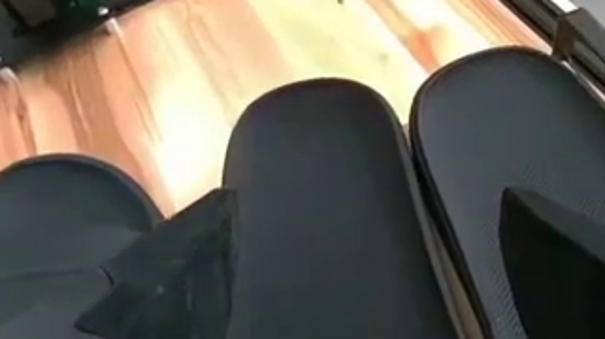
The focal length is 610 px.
the black slide at pixel (327, 179) distance (gripper tips) - 13 cm
